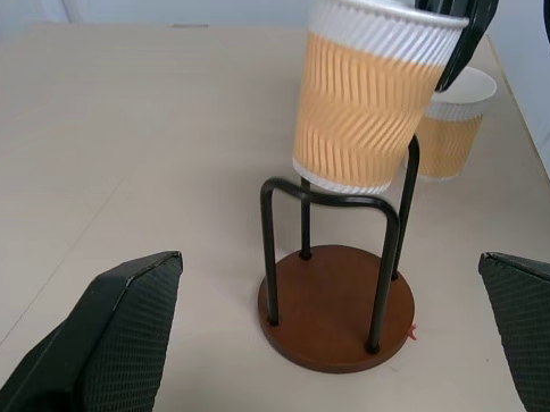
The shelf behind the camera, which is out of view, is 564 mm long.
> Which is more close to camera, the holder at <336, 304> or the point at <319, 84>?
The point at <319, 84>, it seems.
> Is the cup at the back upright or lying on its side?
Upright
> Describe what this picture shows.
A ridged orange and white cup is held above a black-framed stand with a round brown base on a pale table, with a similar cup behind it.
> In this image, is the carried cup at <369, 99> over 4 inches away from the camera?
Yes
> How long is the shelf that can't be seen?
564 mm
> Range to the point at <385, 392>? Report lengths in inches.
About 9.9 inches from the camera.
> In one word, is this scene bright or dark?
Bright
